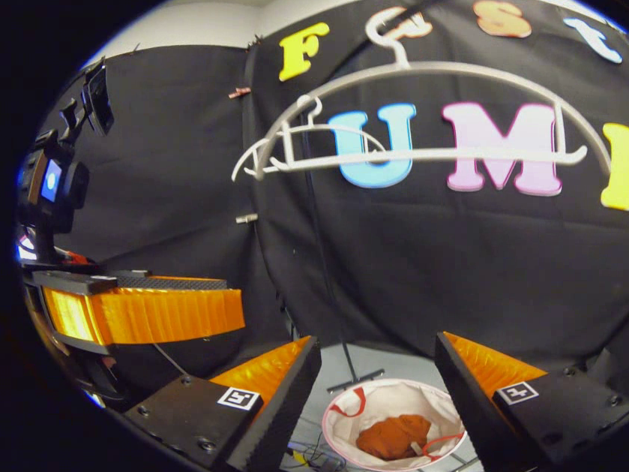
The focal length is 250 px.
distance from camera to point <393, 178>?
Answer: 0.711 metres.
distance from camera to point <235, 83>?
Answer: 0.910 metres.
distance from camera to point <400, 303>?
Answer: 0.839 metres.
